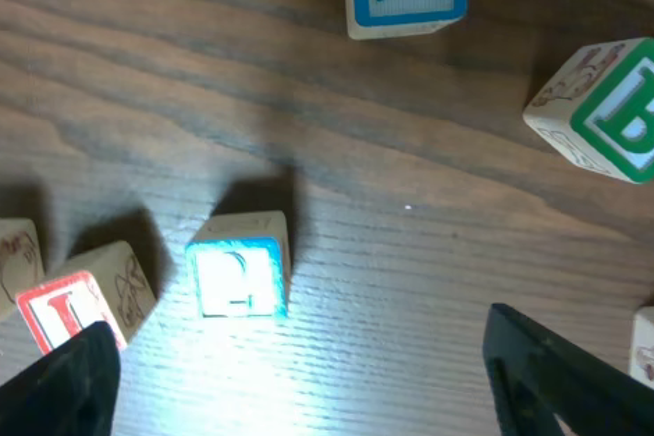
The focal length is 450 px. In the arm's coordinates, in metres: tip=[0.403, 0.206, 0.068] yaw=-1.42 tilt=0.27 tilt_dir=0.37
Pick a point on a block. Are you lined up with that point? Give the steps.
Block: pixel (622, 107)
Spot straight below the gripper: (301, 251)
Error right in the image: about 0.088 m
Error up in the image: about 0.053 m
Image right, in the arm's axes = (cos(yaw), sin(yaw)) = (cos(-1.42), sin(-1.42)) = (0.150, -0.989)
Image up, in the arm's axes = (-sin(yaw), cos(yaw)) = (0.989, 0.150)
Move = error right * image right + error up * image up = 0.088 * (0.150, -0.989) + 0.053 * (0.989, 0.150) = (0.066, -0.079) m
Target = tip + move = (0.403, 0.206) + (0.066, -0.079) = (0.469, 0.127) m
Distance to move = sqrt(0.066^2 + (-0.079)^2) = 0.103 m
Lined up (within 0.02 m)? 0.103 >= 0.02, so no
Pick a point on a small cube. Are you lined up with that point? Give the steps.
Small cube: pixel (235, 250)
Spot straight below the gripper: (301, 251)
Error right in the image: about -0.019 m
Error up in the image: about 0.009 m
Image right, in the arm's axes = (cos(yaw), sin(yaw)) = (cos(-1.42), sin(-1.42)) = (0.150, -0.989)
Image up, in the arm's axes = (-sin(yaw), cos(yaw)) = (0.989, 0.150)
Move = error right * image right + error up * image up = -0.019 * (0.150, -0.989) + 0.009 * (0.989, 0.150) = (0.006, 0.020) m
Target = tip + move = (0.403, 0.206) + (0.006, 0.020) = (0.409, 0.226) m
Distance to move = sqrt(0.006^2 + 0.020^2) = 0.021 m
Lined up (within 0.02 m)? 0.021 >= 0.02, so no
